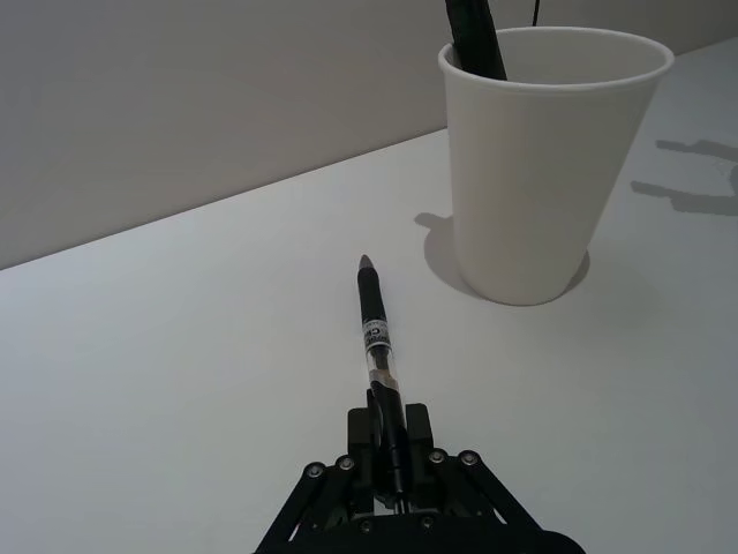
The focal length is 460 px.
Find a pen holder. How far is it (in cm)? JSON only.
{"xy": [535, 172], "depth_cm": 17.5}
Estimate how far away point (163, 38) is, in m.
0.26
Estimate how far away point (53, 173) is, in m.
0.27
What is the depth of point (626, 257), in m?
0.26
